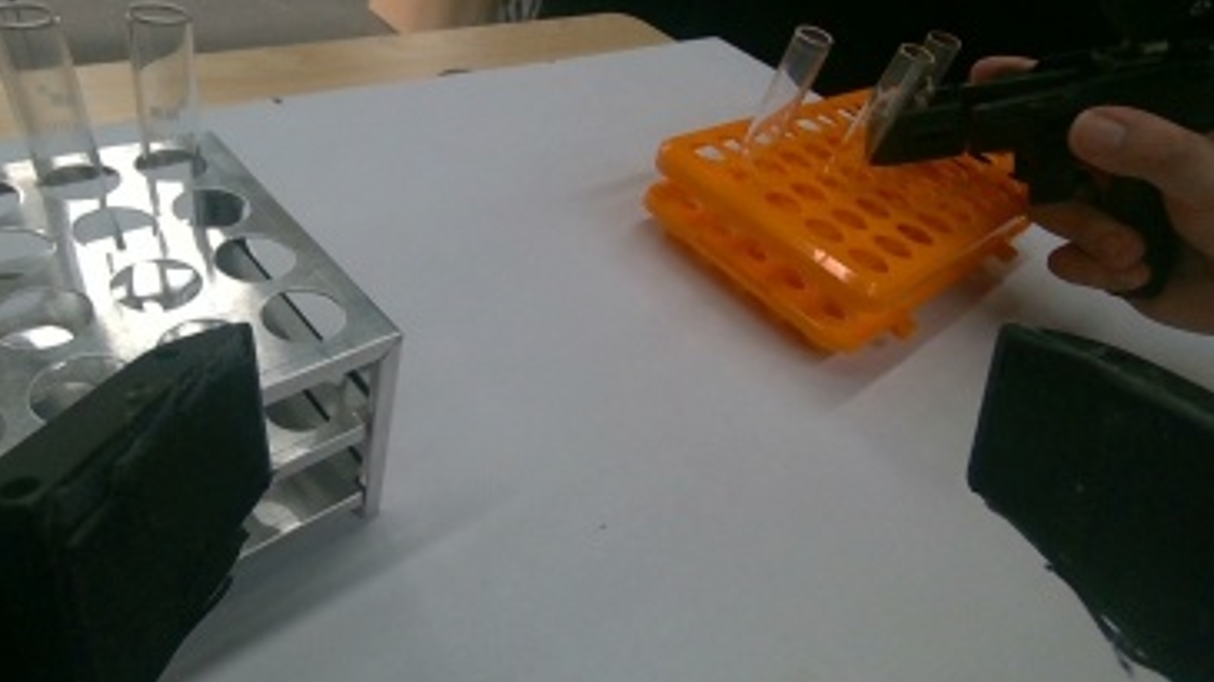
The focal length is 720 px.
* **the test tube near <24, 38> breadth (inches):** 0.6
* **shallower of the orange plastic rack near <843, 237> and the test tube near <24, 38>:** test tube
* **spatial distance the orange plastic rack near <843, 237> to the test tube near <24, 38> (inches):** 11.2
